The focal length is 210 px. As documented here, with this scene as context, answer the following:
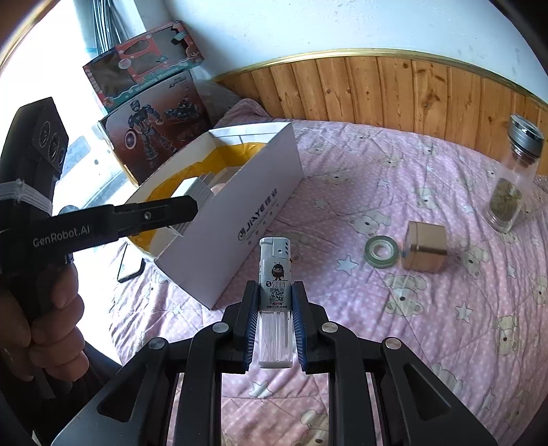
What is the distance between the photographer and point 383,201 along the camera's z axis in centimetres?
31.1

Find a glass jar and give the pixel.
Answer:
(514, 178)

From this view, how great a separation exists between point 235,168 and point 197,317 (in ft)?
1.170

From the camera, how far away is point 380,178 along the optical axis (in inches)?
13.70

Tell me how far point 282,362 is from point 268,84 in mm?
779

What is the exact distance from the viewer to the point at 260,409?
0.167 m

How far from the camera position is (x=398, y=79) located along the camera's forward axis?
34.7cm

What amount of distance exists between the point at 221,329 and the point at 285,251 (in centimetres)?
7.1

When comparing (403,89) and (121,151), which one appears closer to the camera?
(403,89)

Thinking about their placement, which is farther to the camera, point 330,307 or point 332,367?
point 330,307

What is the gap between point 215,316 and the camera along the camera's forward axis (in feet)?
0.861

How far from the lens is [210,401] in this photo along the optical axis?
0.042 metres

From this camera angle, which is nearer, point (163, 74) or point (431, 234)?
point (431, 234)

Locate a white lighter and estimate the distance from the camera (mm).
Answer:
[275,274], 125 mm

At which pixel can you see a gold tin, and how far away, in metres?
(426, 247), 0.191 metres

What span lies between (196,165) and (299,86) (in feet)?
1.369

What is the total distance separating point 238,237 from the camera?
0.922 feet

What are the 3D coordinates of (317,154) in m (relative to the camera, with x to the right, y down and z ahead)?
(0.101, -0.180, 0.458)

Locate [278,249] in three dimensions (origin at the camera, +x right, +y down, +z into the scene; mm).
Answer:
(3, 11, 136)

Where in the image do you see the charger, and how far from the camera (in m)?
(197, 189), 0.149 m

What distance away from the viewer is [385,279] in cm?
23.0

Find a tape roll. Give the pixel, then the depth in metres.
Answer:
[382,251], 0.256 metres
